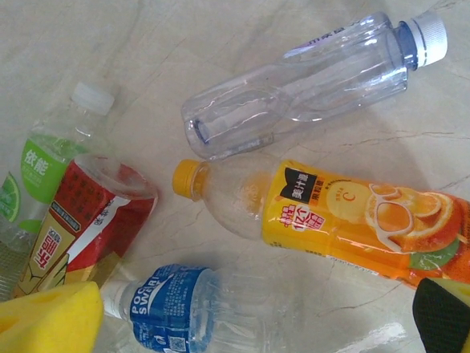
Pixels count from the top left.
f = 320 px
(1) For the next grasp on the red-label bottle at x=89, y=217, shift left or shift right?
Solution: Left.
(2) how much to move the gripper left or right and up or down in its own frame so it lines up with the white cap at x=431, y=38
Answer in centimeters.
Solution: Right by 10.9 cm, then up by 6.4 cm.
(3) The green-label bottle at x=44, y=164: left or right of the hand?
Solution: Left.
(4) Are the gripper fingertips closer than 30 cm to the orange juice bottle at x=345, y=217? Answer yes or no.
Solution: Yes.
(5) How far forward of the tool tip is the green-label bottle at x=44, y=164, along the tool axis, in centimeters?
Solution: 17.3 cm.
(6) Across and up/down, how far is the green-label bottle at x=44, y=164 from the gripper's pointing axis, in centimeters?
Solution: Left by 17.9 cm, then down by 3.5 cm.
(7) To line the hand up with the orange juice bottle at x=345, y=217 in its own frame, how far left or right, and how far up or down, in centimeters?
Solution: Right by 5.4 cm, then down by 3.3 cm.
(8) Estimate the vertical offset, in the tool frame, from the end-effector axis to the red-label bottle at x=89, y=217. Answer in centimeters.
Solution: Down by 6.0 cm.
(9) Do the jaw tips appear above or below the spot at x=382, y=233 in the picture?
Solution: Below.
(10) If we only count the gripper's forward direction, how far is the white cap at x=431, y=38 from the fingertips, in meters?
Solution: 0.144 m.
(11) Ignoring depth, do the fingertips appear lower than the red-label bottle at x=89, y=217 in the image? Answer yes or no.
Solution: Yes.
